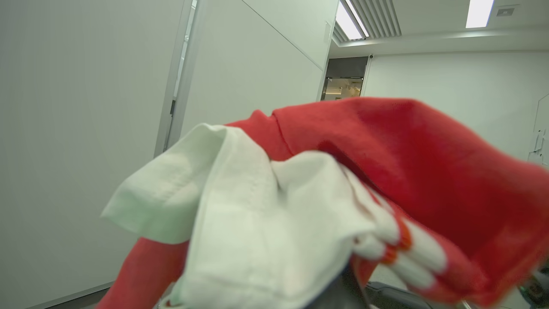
Checking: how far is the point at (177, 79) from my camera right now?
=> about 74.3 centimetres
Checking: how far is the point at (286, 77) from my camera right now?
=> about 121.2 centimetres
Checking: how far is the point at (288, 37) from my camera right now?
=> about 116.3 centimetres
Checking: how far is the point at (254, 36) from my camera right now?
=> about 97.5 centimetres
Checking: how far is the point at (306, 52) from my camera right now?
=> about 132.4 centimetres
Checking: how far is the point at (390, 81) from my camera right now?
=> about 408.8 centimetres
What's the distance from my viewpoint to the point at (58, 12)?
=> about 47.2 centimetres
